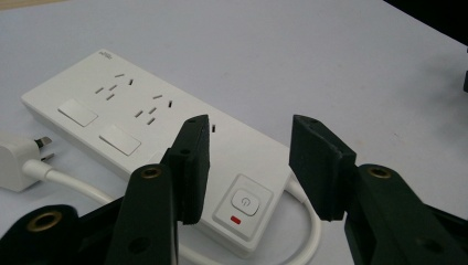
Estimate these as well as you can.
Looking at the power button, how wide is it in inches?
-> 0.5 inches
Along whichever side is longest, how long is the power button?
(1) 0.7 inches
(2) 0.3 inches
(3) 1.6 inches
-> 1
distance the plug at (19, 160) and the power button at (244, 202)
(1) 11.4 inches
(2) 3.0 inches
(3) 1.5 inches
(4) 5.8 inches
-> 4
